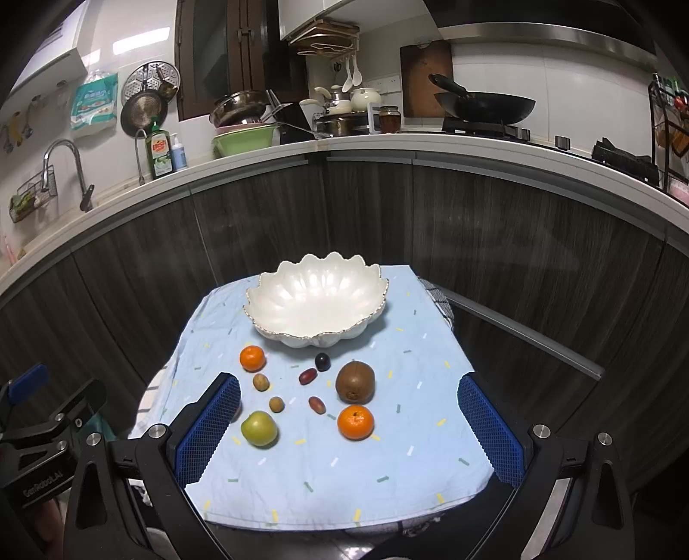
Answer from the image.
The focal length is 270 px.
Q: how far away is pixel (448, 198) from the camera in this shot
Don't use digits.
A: Twenty-one inches.
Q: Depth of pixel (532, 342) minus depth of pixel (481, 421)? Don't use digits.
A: Seventeen inches.
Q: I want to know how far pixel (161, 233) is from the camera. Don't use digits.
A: Twenty-three inches.
